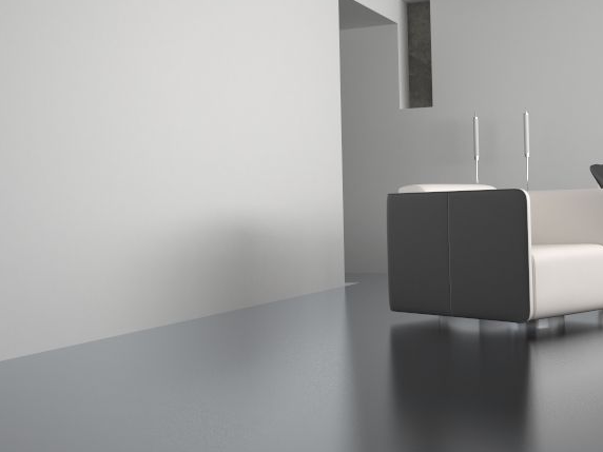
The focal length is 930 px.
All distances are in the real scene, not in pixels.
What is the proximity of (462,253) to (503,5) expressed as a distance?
4143mm

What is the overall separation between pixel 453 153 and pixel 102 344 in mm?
4669

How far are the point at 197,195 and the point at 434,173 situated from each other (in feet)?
11.6

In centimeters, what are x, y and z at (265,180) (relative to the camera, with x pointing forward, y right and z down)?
(592, -23, -29)

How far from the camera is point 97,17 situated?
14.3ft

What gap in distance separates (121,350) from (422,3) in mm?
5544

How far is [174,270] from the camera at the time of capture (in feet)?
16.3

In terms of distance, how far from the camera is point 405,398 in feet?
9.33

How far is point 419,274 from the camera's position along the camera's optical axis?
4.67 metres

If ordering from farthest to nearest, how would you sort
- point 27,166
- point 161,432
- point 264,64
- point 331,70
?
point 331,70 → point 264,64 → point 27,166 → point 161,432

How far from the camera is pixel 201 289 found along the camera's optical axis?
5205 millimetres

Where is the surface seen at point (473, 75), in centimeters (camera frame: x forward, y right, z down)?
(805, 151, -132)

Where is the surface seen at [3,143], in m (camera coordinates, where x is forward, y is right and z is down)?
(3.81, -1.22, -0.34)

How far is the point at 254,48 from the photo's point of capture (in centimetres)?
580

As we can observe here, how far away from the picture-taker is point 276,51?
6.09 meters

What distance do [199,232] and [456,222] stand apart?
150 cm

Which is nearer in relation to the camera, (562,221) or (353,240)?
(562,221)

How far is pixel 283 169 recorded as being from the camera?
6.16 m

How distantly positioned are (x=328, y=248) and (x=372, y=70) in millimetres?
2321

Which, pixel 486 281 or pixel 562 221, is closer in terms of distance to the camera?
pixel 486 281

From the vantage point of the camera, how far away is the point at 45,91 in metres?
4.04

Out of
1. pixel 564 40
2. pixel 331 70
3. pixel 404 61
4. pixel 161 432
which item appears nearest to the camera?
pixel 161 432

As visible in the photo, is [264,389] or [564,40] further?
[564,40]
